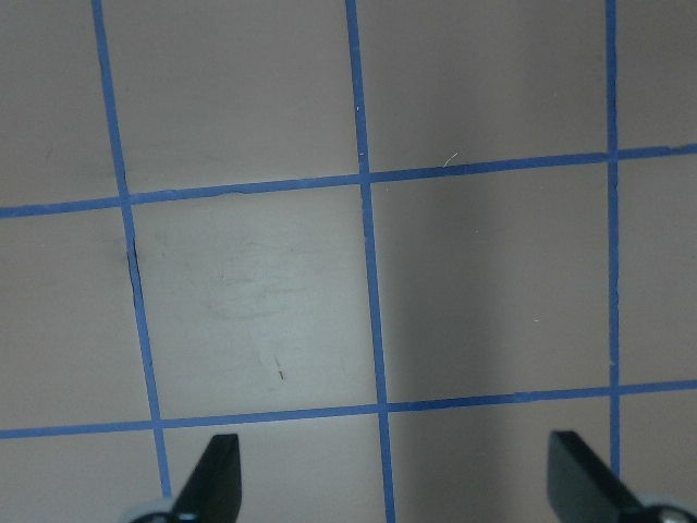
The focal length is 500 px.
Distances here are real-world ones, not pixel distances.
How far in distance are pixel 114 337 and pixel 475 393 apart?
379 mm

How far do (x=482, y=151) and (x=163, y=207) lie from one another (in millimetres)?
320

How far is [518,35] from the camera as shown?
47.3 cm

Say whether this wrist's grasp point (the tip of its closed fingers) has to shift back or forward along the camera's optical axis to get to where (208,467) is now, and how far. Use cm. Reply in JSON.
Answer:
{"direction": "back", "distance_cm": 3.6}

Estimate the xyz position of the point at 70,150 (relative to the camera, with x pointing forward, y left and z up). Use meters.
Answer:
(0.497, 0.280, 0.108)

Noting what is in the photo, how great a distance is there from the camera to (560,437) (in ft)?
0.459

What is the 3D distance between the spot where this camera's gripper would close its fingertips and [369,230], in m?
0.353

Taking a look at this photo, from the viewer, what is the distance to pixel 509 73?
18.83 inches

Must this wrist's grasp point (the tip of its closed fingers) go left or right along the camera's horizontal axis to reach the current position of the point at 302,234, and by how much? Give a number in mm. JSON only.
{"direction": "left", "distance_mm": 63}

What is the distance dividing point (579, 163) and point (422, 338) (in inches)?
9.08

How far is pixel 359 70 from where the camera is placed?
48.0 cm

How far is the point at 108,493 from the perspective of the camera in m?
0.549

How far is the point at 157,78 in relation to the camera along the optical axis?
485 mm

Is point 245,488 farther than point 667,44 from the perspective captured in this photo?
Yes

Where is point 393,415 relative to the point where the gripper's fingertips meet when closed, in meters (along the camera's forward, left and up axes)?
(0.369, -0.031, -0.104)

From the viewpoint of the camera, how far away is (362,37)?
476 millimetres

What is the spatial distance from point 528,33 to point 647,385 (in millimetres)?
372

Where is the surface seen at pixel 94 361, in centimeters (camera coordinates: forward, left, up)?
(52.7, 27.2, -10.5)

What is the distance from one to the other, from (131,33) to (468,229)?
0.376 meters

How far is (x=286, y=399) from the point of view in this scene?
52.9cm

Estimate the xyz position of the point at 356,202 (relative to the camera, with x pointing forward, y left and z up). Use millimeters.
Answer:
(498, -3, 58)

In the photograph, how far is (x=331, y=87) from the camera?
0.483 meters

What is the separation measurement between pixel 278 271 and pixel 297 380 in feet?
0.383

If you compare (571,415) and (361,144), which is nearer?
(361,144)
